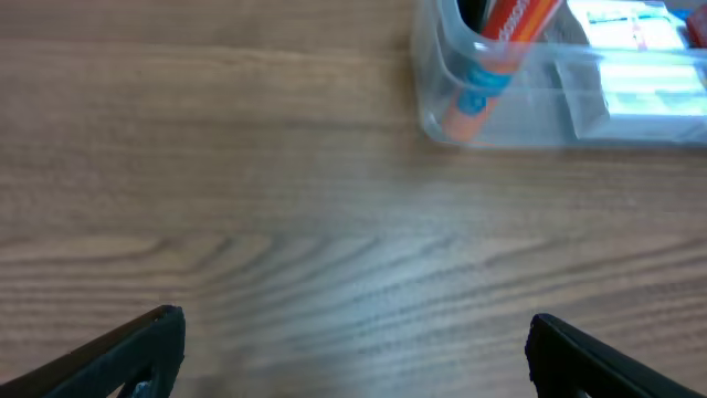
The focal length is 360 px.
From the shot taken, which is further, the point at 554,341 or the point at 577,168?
the point at 577,168

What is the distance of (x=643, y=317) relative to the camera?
0.22 meters

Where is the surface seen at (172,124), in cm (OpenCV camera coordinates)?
(-13.1, -5.4, 25.6)

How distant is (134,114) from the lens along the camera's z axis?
0.26 metres

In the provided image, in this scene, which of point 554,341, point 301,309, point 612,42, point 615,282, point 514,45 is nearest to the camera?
point 554,341

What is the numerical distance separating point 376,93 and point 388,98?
0.01m

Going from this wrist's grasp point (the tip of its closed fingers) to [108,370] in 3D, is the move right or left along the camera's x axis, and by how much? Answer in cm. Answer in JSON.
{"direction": "left", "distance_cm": 4.6}

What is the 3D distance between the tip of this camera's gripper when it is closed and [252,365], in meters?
0.13

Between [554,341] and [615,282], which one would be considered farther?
[615,282]

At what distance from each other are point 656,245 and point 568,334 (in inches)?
8.99

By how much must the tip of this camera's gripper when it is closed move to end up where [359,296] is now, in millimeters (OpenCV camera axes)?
(3, 24, 120)

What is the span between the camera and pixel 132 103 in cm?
26.1

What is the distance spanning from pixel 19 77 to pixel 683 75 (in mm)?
480

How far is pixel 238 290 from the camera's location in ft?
0.69

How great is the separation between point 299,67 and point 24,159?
0.20 metres

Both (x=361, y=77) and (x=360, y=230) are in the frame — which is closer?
(x=360, y=230)

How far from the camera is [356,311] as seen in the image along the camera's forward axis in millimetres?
211

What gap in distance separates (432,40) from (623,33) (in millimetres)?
154

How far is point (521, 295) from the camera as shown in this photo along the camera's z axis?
22.2cm

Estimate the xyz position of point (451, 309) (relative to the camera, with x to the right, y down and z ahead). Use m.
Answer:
(0.058, 0.066, 0.216)

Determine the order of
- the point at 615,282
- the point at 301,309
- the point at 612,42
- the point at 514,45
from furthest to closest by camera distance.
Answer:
the point at 612,42
the point at 615,282
the point at 301,309
the point at 514,45

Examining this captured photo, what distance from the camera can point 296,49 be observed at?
0.29 m

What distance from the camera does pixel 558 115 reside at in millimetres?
285

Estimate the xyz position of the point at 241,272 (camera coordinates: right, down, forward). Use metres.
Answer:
(-0.069, 0.044, 0.216)

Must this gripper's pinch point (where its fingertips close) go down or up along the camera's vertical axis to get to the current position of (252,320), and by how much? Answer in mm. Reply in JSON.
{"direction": "down", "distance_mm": 35}

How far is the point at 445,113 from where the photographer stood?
0.767 ft

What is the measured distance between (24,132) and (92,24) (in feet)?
0.35
